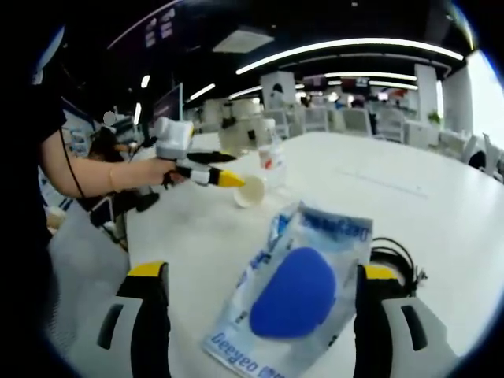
Query: Say the depth of the wipes packet at pixel (342, 238). In m, please.
Result: 0.166 m.
Query: What depth would a depth sensor at the camera report for the white paper cup at pixel (249, 194), in m?
Result: 0.363 m.
Query: What does the bottle at pixel (272, 157) measure across, in m?
Result: 0.056 m.
